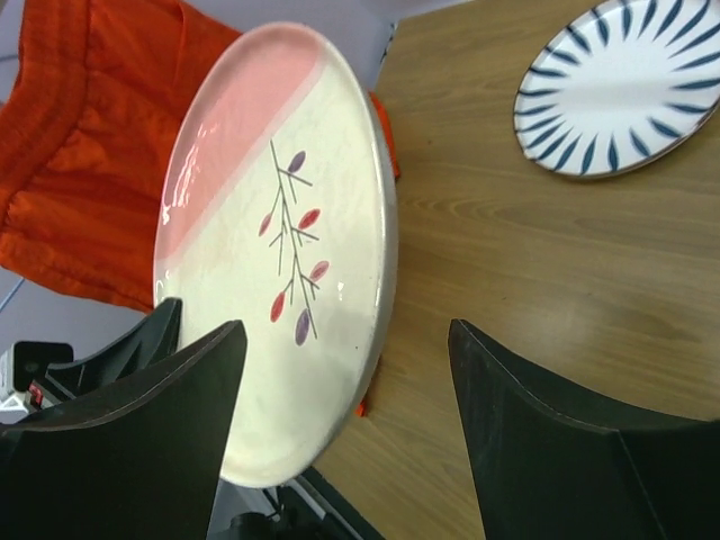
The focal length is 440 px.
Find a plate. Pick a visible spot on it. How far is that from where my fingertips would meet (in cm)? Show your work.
Where the fingertips would meet: at (345, 331), depth ~ 14.9 cm
Plate: at (278, 224), depth ~ 19.0 cm
Ahead = object depth - fingertip depth = 19.0 - 14.9 = 4.1 cm
Right of the fingertips ~ -3.0 cm
Down from the fingertips ~ -4.0 cm
Straight-line distance = sqrt(ahead**2 + right**2 + down**2) = sqrt(4.1**2 + (-3.0)**2 + (-4.0)**2) = 6.5 cm
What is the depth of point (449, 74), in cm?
62.5
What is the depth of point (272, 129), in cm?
19.6
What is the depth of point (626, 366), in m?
0.37
